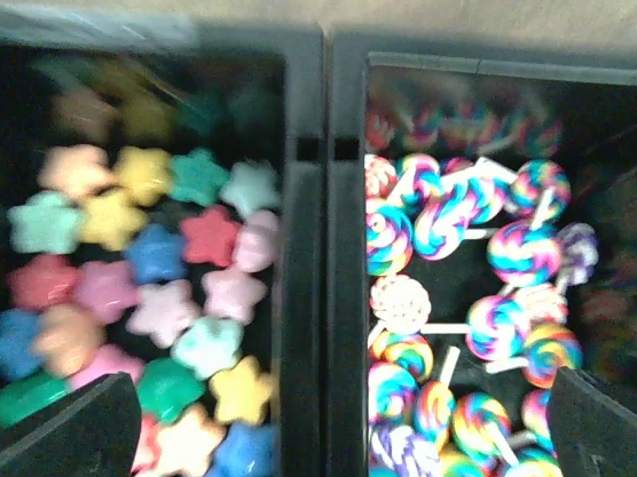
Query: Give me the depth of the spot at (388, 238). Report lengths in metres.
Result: 0.17 m
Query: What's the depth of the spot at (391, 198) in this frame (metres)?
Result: 0.18 m
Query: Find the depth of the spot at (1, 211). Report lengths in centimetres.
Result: 16 cm
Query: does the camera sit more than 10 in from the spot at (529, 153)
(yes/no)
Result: no
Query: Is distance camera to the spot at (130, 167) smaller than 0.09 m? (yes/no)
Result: no
